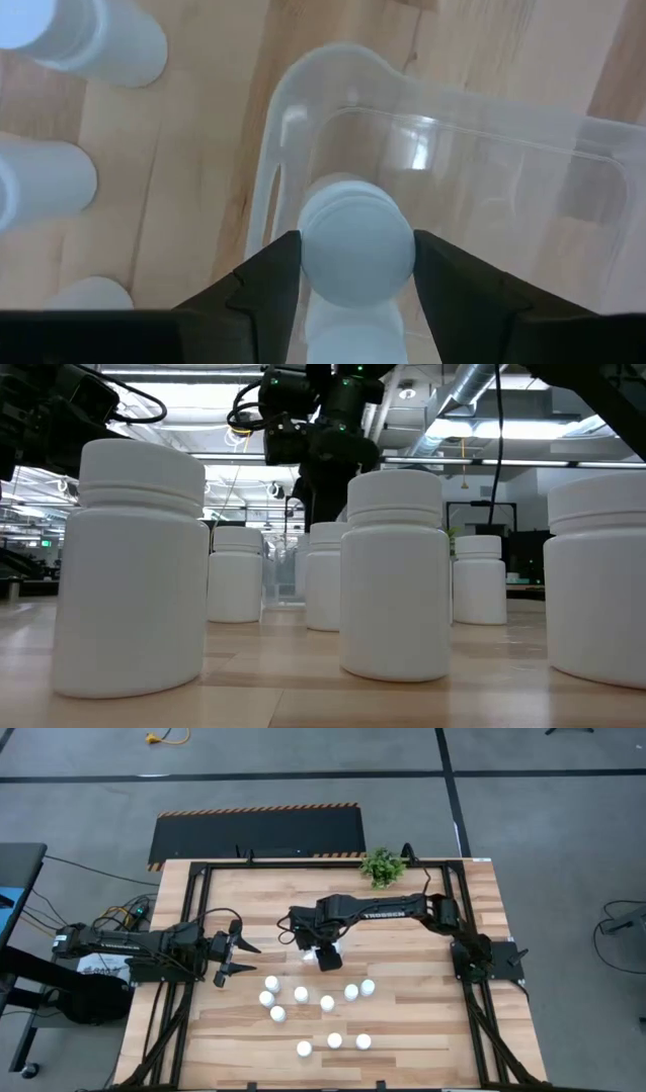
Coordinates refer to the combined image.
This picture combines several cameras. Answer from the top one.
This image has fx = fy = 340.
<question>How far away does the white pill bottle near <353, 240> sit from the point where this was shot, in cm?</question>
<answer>10.3 centimeters.</answer>
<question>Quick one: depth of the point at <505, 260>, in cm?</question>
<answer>18.6 centimeters.</answer>
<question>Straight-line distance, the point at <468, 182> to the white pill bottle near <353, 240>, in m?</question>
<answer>0.106 meters.</answer>
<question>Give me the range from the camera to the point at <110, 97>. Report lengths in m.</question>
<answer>0.180 meters.</answer>
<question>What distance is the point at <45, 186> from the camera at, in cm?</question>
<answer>15.1 centimeters.</answer>
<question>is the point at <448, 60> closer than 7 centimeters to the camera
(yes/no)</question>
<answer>No.</answer>
